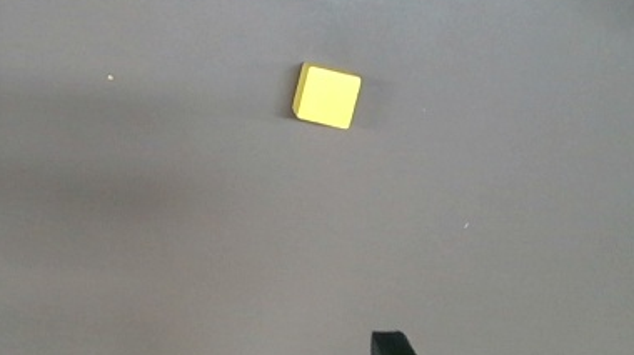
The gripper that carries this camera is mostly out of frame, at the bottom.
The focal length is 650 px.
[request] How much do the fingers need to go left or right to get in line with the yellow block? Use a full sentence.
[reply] With respect to the gripper tips, the lateral displacement of the yellow block is 0.108 m to the right.
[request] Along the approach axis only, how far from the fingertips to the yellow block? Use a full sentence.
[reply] The approach-axis offset between the TCP and the yellow block is 0.434 m.
